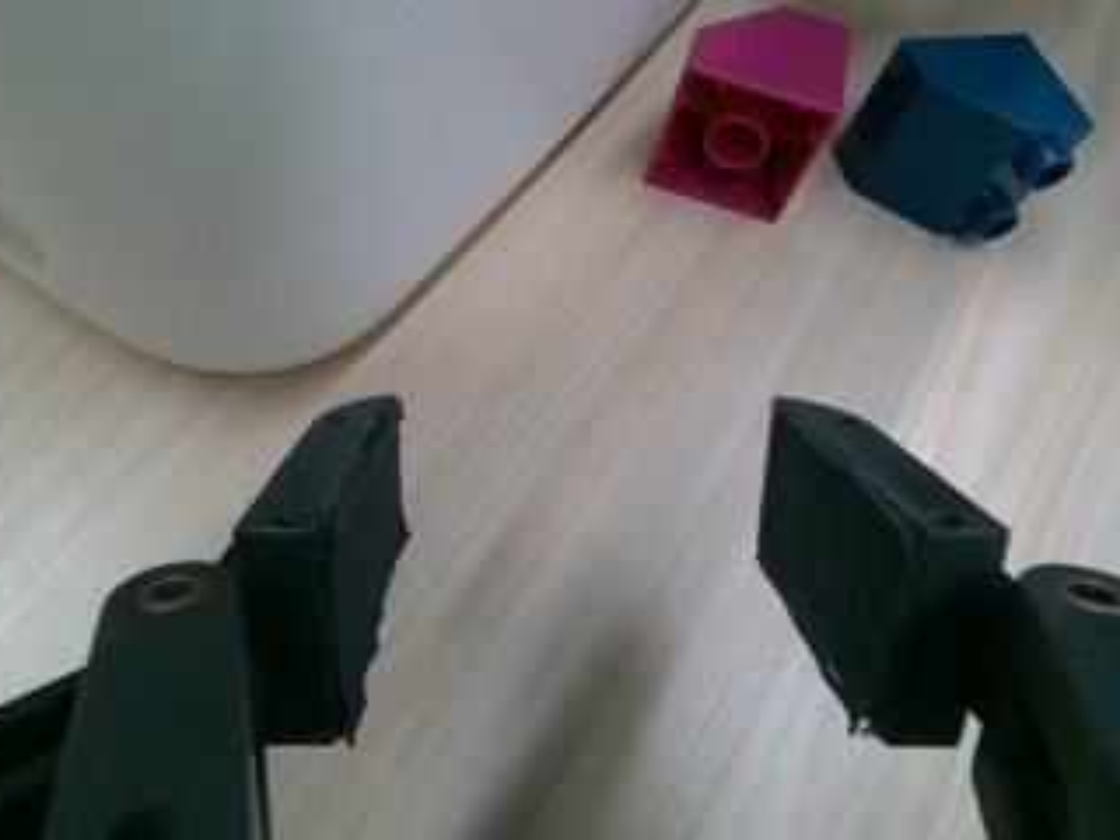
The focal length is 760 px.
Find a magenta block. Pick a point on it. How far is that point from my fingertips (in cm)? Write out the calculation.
Where the fingertips would meet: pixel (585, 470), depth ≈ 11.4 cm
Magenta block: pixel (754, 110), depth ≈ 15.3 cm
Ahead = object depth - fingertip depth = 15.3 - 11.4 = 3.9 cm
Right of the fingertips ≈ 3.7 cm
Down from the fingertips ≈ -7.0 cm
Total distance = √(ahead² + right² + down²) = √(3.9² + 3.7² + (-7.0)²) = 8.8 cm
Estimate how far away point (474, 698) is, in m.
0.119
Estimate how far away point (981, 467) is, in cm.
15.0
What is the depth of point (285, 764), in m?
0.112
